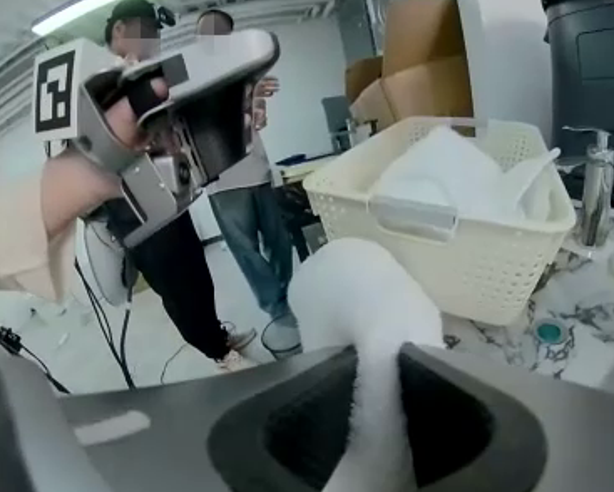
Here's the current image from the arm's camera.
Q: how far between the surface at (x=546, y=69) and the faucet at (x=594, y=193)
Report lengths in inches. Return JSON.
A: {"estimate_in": 33.2}
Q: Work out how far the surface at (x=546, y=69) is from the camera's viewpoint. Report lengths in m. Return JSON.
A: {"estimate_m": 0.528}
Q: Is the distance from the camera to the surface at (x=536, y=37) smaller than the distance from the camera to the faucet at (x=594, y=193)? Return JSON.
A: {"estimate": false}
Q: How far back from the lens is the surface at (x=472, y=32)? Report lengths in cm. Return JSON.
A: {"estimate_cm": 51.5}
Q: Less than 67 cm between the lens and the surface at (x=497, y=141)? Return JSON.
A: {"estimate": true}
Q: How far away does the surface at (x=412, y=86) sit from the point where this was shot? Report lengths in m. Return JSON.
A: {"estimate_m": 0.756}
